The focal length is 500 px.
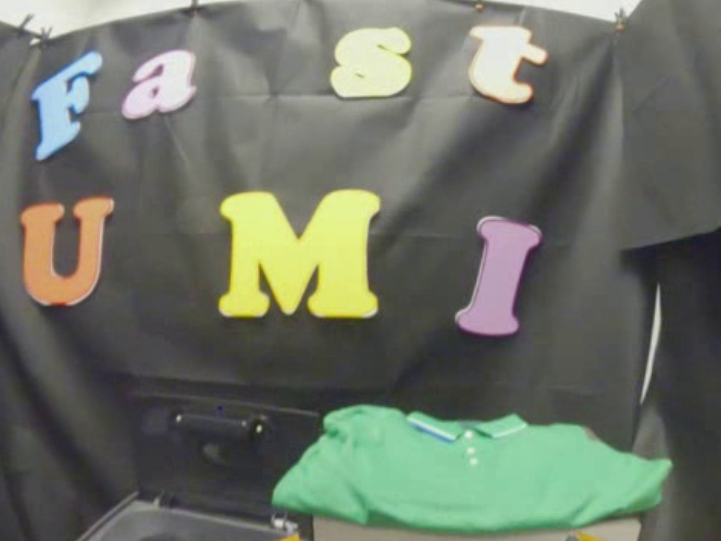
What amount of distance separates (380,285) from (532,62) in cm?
73.9

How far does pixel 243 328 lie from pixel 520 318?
62.5 centimetres

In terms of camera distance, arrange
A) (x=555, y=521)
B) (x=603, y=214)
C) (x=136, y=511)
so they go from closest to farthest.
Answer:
(x=555, y=521)
(x=136, y=511)
(x=603, y=214)

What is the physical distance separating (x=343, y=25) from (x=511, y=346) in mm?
1023

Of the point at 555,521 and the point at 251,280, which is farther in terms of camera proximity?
the point at 251,280

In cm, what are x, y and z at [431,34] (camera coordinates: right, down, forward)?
(14.4, -70.0, 111.9)

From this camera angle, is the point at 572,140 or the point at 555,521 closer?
the point at 555,521

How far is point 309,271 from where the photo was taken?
42.74 inches

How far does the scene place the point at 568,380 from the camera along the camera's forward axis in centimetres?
100.5

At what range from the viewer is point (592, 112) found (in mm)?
1053

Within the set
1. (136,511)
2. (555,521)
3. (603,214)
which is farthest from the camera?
(603,214)

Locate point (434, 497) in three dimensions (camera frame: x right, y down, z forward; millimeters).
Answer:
(72, 272, 467)

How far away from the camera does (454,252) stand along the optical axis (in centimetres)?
106.7

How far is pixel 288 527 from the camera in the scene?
717 mm

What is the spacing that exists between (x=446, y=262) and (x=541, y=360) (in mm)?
333

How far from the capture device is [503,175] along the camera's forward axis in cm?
107.0

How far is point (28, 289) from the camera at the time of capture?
116.0 cm

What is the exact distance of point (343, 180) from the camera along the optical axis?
1.100 meters

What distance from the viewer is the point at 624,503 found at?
0.401m

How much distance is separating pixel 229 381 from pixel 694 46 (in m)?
1.275

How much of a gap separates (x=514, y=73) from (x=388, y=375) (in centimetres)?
88.0

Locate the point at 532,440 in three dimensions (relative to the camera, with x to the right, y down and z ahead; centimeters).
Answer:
(22.0, 25.0, 57.8)
